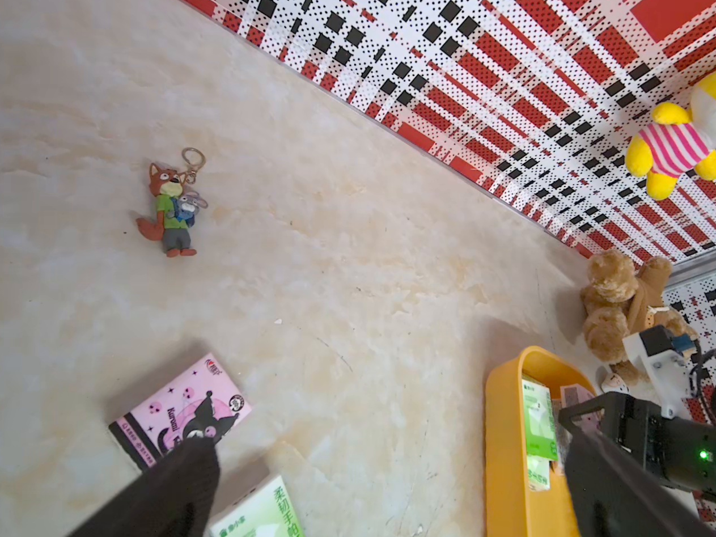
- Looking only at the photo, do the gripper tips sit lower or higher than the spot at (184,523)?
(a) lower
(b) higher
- b
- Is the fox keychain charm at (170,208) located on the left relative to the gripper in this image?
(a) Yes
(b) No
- a
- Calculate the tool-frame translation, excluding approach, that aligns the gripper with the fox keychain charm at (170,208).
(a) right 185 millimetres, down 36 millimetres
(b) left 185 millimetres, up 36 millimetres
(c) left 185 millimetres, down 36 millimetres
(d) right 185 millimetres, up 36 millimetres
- c
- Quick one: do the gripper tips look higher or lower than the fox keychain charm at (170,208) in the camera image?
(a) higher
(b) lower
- b
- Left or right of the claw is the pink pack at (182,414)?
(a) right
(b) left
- b
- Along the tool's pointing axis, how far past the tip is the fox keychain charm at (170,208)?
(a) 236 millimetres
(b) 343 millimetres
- a
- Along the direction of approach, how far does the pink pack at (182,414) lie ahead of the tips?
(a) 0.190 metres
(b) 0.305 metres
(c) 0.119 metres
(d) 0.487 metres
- c
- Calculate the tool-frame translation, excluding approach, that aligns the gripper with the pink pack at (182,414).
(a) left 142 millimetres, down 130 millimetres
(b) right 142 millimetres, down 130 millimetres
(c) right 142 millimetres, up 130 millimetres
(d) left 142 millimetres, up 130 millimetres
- a
